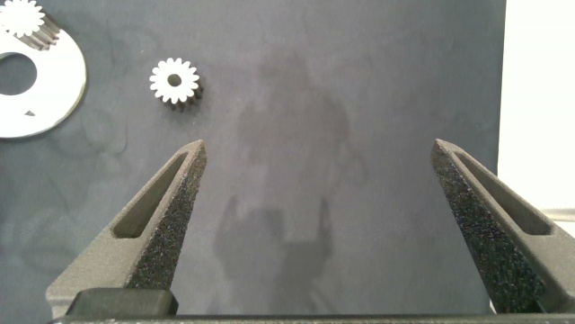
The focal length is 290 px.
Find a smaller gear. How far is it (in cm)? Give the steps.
Position in the image: (176, 85)
Endpoints: (152, 89), (198, 75)
Span in pixels = √((198 - 152)² + (89 - 75)²) = 48 px
Physical span ≈ 5.0 cm
Depth = focal length · physical span / span in pixels = 290 · 5.0 / 48 = 30.2 cm
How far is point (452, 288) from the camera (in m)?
0.347
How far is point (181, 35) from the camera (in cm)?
34.8
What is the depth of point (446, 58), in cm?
39.0
